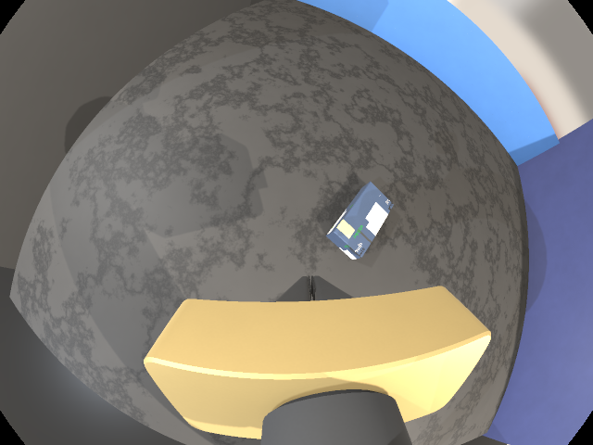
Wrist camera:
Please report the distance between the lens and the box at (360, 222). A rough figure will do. 23 cm
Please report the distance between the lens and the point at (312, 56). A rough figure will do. 32 cm
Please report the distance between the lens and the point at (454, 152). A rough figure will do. 36 cm
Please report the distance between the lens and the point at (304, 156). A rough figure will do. 26 cm
